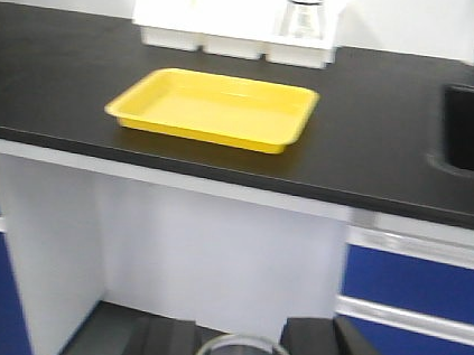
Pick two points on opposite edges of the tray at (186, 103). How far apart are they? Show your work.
True span ≈ 33.6 cm
Edge pixels: (122, 93), (304, 123)
Span in the image = √((304 − 122)² + (123 − 93)²) = 184 px
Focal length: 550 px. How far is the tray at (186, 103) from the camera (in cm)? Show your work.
Depth = focal length × true span / span in the image = 550 × 33.6 / 184 = 100.4 cm
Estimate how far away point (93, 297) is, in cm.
155.0
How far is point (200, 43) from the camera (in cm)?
135.1
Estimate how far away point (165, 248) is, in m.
1.483
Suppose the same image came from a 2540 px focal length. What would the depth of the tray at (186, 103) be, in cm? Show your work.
Depth = focal length × true span / span in the image = 2540 × 33.6 / 184 = 463.8 cm
